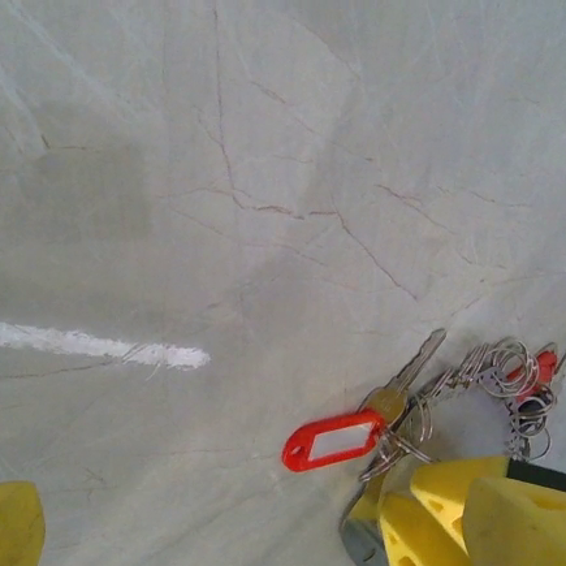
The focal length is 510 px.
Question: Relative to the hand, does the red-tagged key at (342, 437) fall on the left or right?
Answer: right

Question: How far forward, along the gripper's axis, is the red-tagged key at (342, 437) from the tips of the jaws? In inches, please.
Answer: 3.6

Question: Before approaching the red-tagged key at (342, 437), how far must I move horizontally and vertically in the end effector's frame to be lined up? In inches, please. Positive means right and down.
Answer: (1.4, 2.3)

